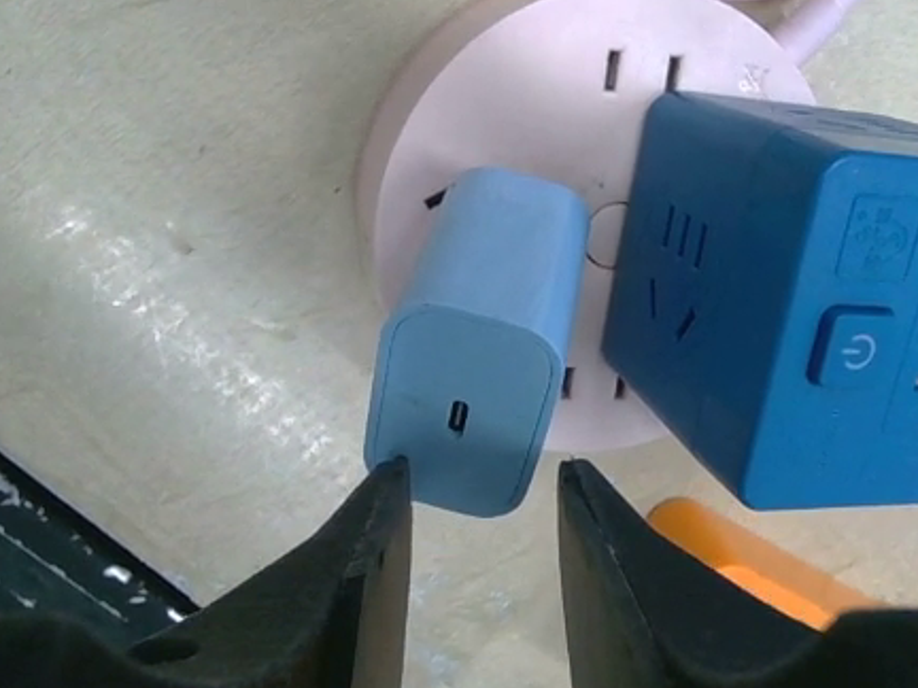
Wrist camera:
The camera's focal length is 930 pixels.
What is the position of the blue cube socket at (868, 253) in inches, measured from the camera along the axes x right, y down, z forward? (2.2, -0.4, 5.4)
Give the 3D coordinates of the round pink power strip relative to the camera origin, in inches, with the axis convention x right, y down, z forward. (0.2, -1.8, 6.9)
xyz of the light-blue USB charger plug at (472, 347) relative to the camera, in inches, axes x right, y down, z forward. (-0.2, 0.1, 5.2)
